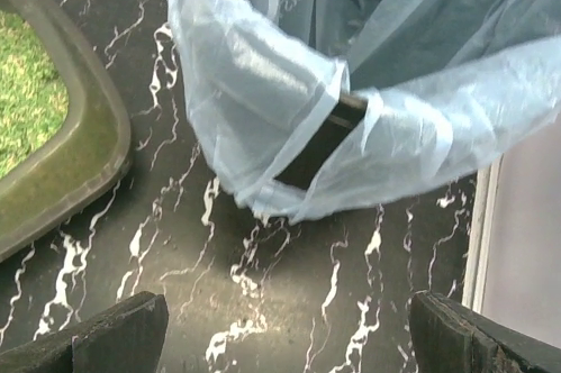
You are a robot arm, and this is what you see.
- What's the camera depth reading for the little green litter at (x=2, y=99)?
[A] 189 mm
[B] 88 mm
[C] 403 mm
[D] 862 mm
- [C] 403 mm
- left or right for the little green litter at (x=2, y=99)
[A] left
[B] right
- [A] left
